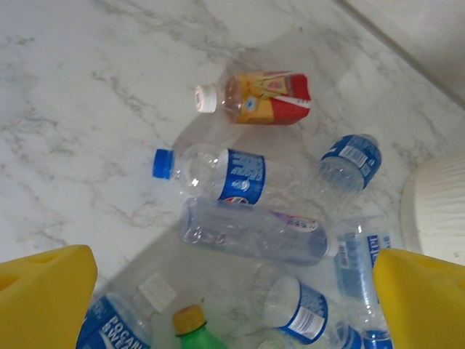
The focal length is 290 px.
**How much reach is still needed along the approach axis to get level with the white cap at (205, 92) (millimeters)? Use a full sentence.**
The forward offset of the white cap at (205, 92) from the gripper's fingertips along the tool axis is 238 millimeters.

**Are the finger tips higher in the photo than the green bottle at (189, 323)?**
Yes.

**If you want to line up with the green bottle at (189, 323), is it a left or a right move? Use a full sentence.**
The side of the gripper that the green bottle at (189, 323) is on is the left.

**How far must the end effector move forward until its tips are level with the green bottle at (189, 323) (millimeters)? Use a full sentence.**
The green bottle at (189, 323) lies ahead of the gripper tips, along the gripper axis, by 93 millimeters.

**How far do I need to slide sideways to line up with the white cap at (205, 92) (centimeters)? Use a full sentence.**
Relative to the jaws, the side-to-side position of the white cap at (205, 92) is 3 centimeters to the left.

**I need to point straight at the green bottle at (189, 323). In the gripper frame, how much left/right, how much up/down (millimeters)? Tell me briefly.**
Move 42 millimeters to the left and 181 millimeters down.

